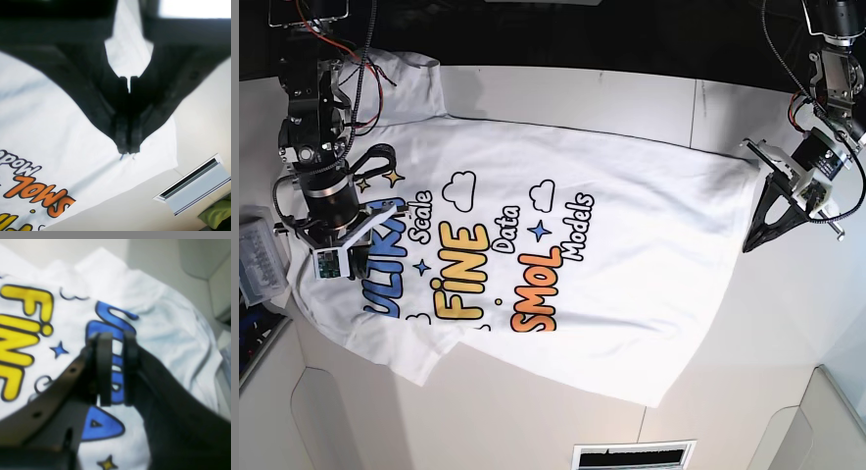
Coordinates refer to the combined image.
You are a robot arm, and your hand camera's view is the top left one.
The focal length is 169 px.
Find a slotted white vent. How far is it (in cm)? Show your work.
Pixel: (194, 185)
Edge pixels: (168, 205), (223, 167)
Apparent size = √((223 − 168)² + (205 − 167)²) = 67 px
Physical size ≈ 25.0 cm
Depth = focal length × physical size / apparent size = 169 × 25.0 / 67 = 63.1 cm
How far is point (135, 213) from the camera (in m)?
0.609
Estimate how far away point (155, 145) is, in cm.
38.6
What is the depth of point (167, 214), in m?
0.770
